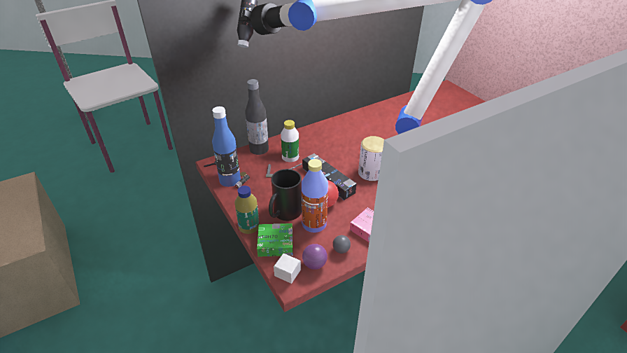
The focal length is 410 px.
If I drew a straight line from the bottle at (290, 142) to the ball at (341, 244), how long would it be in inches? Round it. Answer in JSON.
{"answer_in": 15}
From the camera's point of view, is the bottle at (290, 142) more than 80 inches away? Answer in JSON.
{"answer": false}
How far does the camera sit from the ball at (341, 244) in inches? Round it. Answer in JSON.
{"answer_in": 37}
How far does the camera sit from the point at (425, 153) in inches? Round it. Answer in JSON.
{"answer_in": 13}
